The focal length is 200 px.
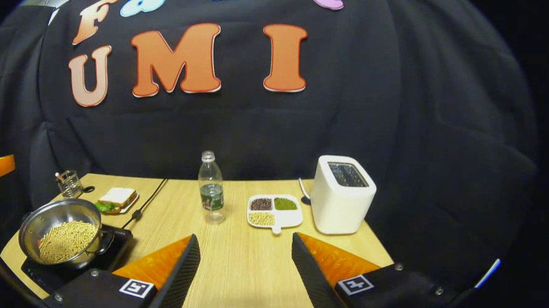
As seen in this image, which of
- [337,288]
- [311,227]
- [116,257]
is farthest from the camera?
[311,227]

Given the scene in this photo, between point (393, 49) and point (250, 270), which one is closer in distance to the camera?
point (250, 270)

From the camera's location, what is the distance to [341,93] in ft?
2.39

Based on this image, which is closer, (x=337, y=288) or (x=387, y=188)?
(x=337, y=288)

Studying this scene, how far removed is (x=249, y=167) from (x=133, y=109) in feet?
1.85

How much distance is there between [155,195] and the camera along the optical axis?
58.8 centimetres

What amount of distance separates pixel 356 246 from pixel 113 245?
1.917ft

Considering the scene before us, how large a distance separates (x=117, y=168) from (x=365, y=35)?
132.8 centimetres

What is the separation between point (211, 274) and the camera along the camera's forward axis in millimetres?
329

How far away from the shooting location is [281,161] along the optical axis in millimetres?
808

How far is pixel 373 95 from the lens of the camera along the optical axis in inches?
29.03

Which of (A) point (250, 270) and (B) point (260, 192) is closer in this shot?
(A) point (250, 270)

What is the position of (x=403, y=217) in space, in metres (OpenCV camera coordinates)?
(0.621, 0.329, 0.739)

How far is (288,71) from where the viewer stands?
0.67m

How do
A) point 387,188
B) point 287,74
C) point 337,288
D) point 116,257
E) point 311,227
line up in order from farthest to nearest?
point 387,188 > point 287,74 > point 311,227 > point 116,257 > point 337,288

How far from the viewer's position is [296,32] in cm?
60.8

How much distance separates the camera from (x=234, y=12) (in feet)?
1.78

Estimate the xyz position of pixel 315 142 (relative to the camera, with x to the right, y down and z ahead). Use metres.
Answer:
(0.169, -0.053, 0.789)

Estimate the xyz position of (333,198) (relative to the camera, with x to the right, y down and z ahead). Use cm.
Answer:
(13.8, 11.5, 43.0)

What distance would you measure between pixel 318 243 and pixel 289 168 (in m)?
0.69

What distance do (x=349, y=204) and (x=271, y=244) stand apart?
212 millimetres

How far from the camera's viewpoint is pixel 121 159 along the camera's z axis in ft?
2.35

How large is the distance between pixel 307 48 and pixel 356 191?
1.946 ft
